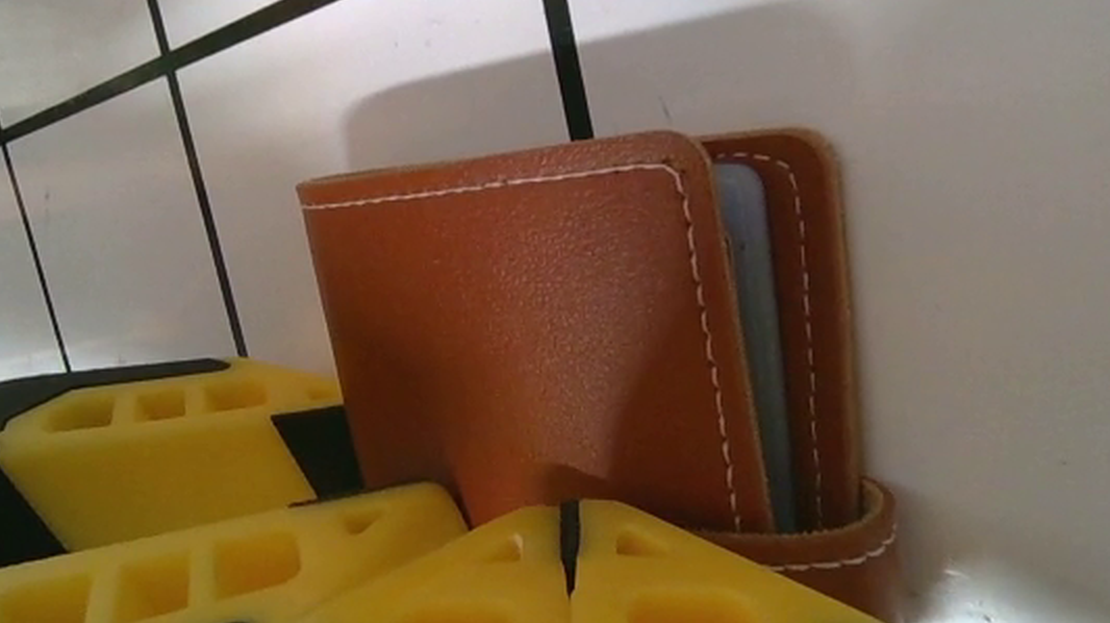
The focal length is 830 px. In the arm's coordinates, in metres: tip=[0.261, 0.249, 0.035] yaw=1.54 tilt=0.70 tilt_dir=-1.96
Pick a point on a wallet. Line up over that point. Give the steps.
Wallet: pixel (534, 307)
Going straight down, the gripper lands at: (683, 465)
Error right in the picture ≈ -0.009 m
Error up in the picture ≈ 0.026 m
Picture right, in the arm's axes = (cos(yaw), sin(yaw)) = (cos(1.54), sin(1.54)) = (0.031, 1.000)
Picture up, in the arm's axes = (-sin(yaw), cos(yaw)) = (-1.000, 0.031)
Move = error right * picture right + error up * picture up = -0.009 * (0.031, 1.000) + 0.026 * (-1.000, 0.031) = (-0.026, -0.008) m
New position = tip + move = (0.261, 0.249) + (-0.026, -0.008) = (0.235, 0.241) m
Length of the move = sqrt((-0.026)^2 + (-0.008)^2) = 0.027 m
Lined up before moving (within 0.02 m)? 0.027 >= 0.02, so no
